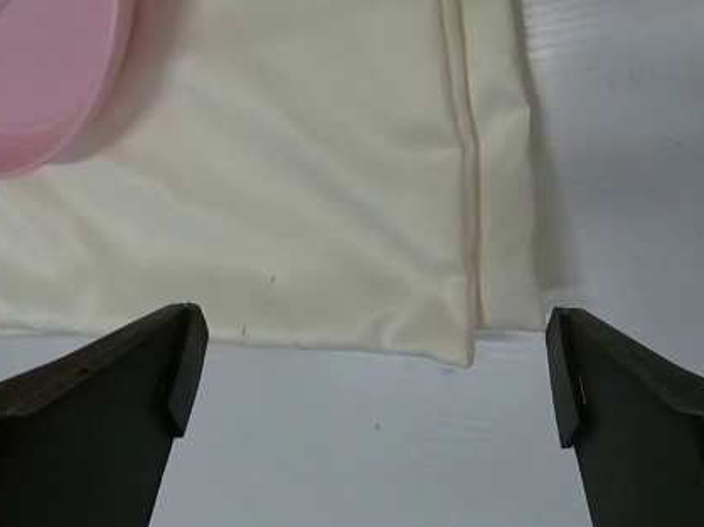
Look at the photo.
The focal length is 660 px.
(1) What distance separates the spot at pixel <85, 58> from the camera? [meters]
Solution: Approx. 0.285 m.
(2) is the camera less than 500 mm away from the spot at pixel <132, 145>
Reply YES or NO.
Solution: YES.
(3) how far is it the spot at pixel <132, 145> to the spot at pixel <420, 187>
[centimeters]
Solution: Approx. 13.3 cm.
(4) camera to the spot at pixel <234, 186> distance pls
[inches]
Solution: Approx. 10.8 in.
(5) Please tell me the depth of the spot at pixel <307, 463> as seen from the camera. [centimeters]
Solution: Approx. 31.8 cm.
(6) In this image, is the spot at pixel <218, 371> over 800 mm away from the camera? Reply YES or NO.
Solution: NO.
